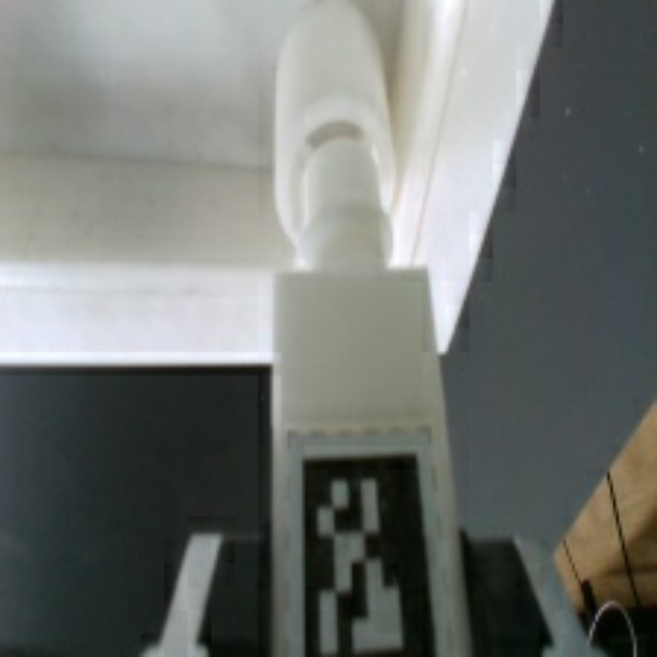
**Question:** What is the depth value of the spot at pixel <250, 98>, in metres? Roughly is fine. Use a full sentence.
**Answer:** The depth of the spot at pixel <250, 98> is 0.14 metres.

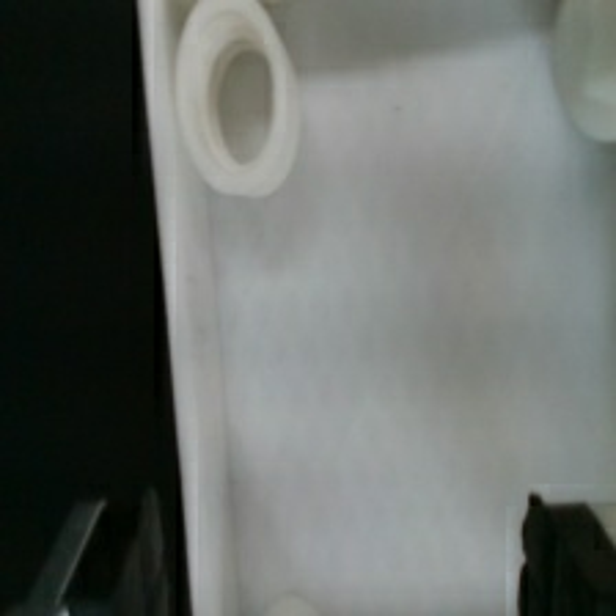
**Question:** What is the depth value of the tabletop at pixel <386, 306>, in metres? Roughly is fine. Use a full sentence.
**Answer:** The depth of the tabletop at pixel <386, 306> is 0.15 metres.

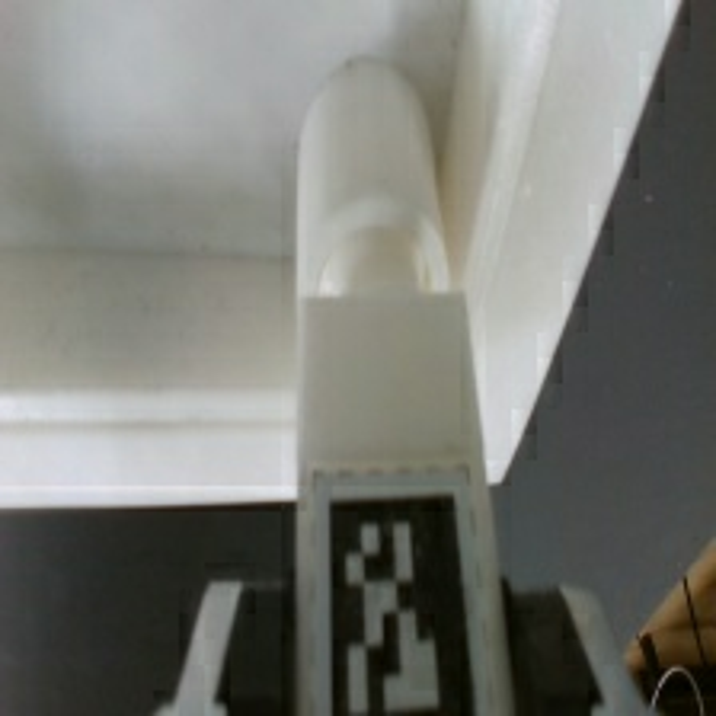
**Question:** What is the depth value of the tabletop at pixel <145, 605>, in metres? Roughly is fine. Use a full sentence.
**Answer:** The depth of the tabletop at pixel <145, 605> is 0.23 metres.

